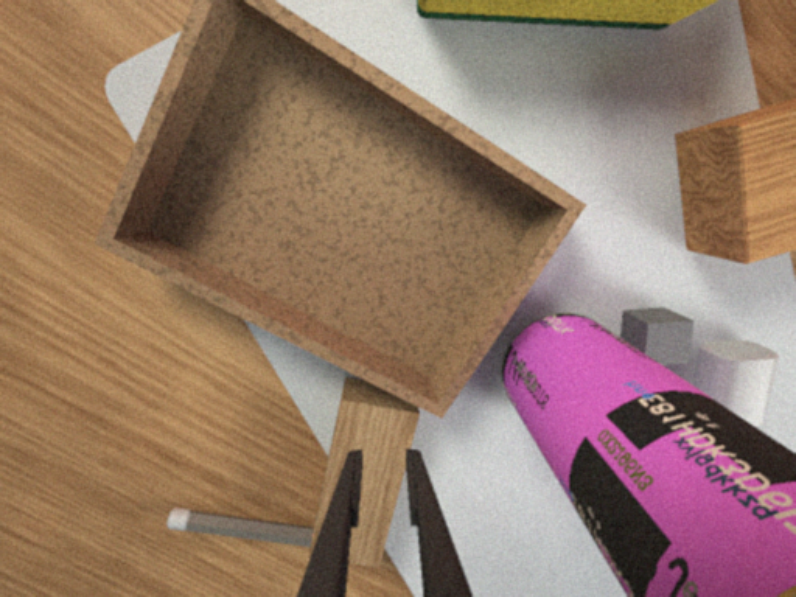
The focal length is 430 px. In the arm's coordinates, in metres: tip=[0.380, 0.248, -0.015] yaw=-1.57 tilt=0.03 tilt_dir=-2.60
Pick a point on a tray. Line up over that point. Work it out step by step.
Tray: at (331, 204)
Where the gripper would land: (382, 379)
Error right in the image: about -0.020 m
Error up in the image: about 0.066 m
Image right, in the arm's axes = (cos(yaw), sin(yaw)) = (cos(-1.57), sin(-1.57)) = (0.001, -1.000)
Image up, in the arm's axes = (-sin(yaw), cos(yaw)) = (1.000, 0.001)
Move = error right * image right + error up * image up = -0.020 * (0.001, -1.000) + 0.066 * (1.000, 0.001) = (0.066, 0.020) m
Target = tip + move = (0.380, 0.248) + (0.066, 0.020) = (0.446, 0.268) m
Length of the move = sqrt(0.066^2 + 0.020^2) = 0.069 m
Lined up before moving (within 0.02 m)? 0.069 >= 0.02, so no
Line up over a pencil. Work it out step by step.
Pencil: at (240, 527)
Where the gripper would land: (382, 379)
Error right in the image: about -0.069 m
Error up in the image: about -0.089 m
Image right, in the arm's axes = (cos(yaw), sin(yaw)) = (cos(-1.57), sin(-1.57)) = (0.001, -1.000)
Image up, in the arm's axes = (-sin(yaw), cos(yaw)) = (1.000, 0.001)
Move = error right * image right + error up * image up = -0.069 * (0.001, -1.000) + (-0.089) * (1.000, 0.001) = (-0.089, 0.069) m
Target = tip + move = (0.380, 0.248) + (-0.089, 0.069) = (0.291, 0.317) m
Length of the move = sqrt((-0.089)^2 + 0.069^2) = 0.113 m
Lined up before moving (within 0.02 m)? 0.113 >= 0.02, so no
